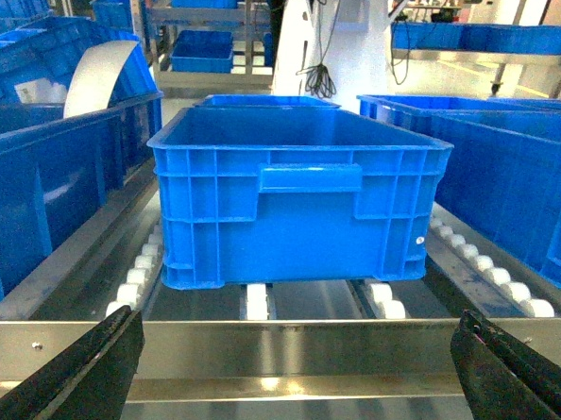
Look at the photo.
- Along the tool's pointing axis, how far past the tip is the large blue container at x=276, y=193?
[A] 5.1 centimeters [B] 27.7 centimeters [C] 15.7 centimeters [D] 8.9 centimeters
- [B] 27.7 centimeters
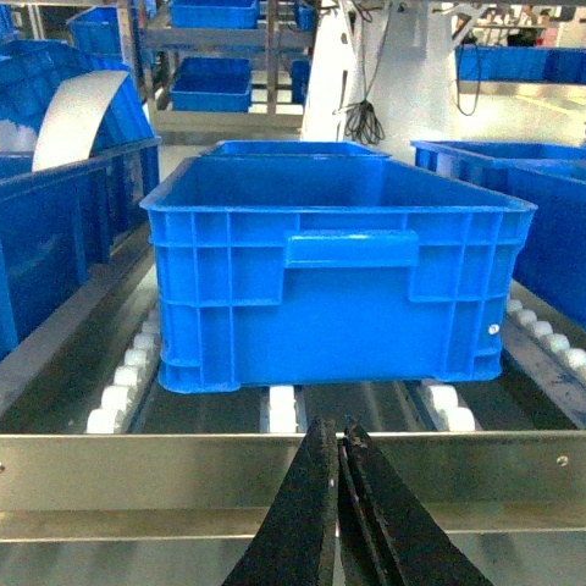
- Along the tool's pointing axis, how far past the tip is the large blue container at x=327, y=269?
[A] 16.0 centimeters [B] 5.3 centimeters [C] 27.8 centimeters [D] 9.2 centimeters
- [C] 27.8 centimeters
